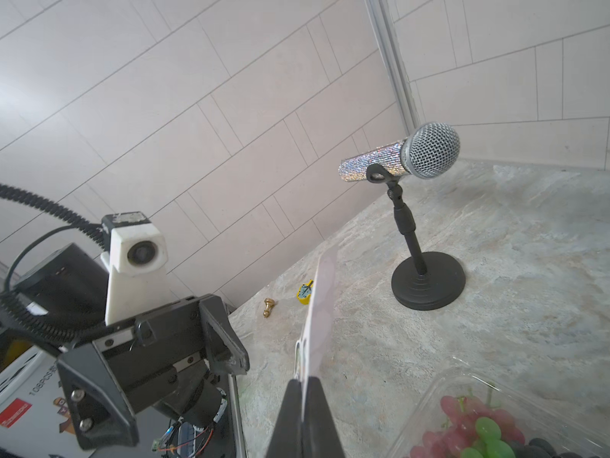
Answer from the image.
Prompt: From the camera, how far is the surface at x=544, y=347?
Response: approximately 29.5 cm

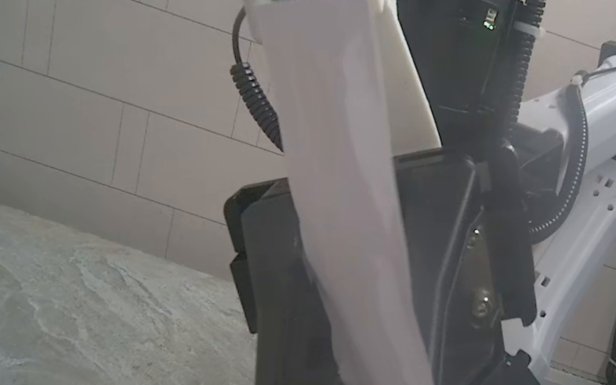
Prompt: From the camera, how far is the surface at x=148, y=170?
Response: approximately 81.8 cm

